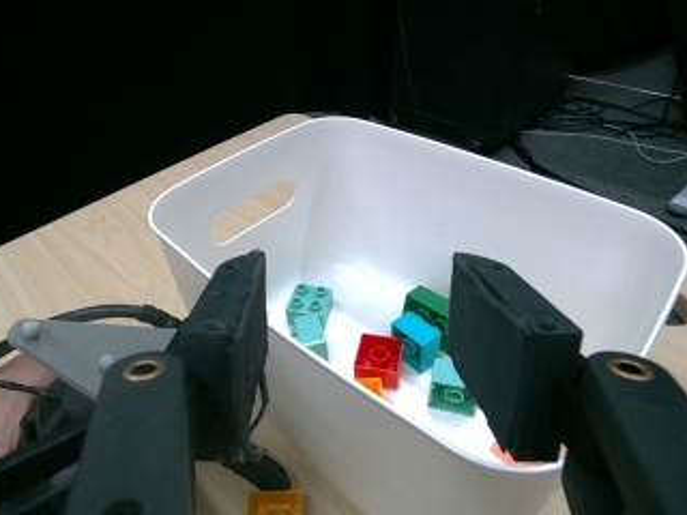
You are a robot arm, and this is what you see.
Tell me how far it is between the blue brick @ x=417, y=342 and the green brick @ x=426, y=303. (in centimeters)
Answer: 3.7 cm
Tell me how far it is between the teal brick @ x=310, y=307 and the red brick @ x=378, y=359. (in centimeters)
Answer: 7.5 cm
Tell me how far it is between point x=434, y=232 and point x=372, y=262. (in centimeters)
Answer: 7.7 cm
Tell me how far it is between point x=505, y=320 and point x=469, y=22. (in centimeters)
Answer: 176.5 cm
Tell me how far it is between point x=411, y=438 and point x=623, y=76. (in centimeters)
Answer: 253.1 cm
Tell me the distance from the camera to the teal brick @ x=310, y=307. (in centimeters)
Answer: 37.7 cm
Which one is more distant from the lens: the blue brick @ x=417, y=342 or point x=505, y=320?
Answer: the blue brick @ x=417, y=342
Could you estimate how far the green brick @ x=426, y=303 is from the camera (centimeters)?
Answer: 36.1 cm
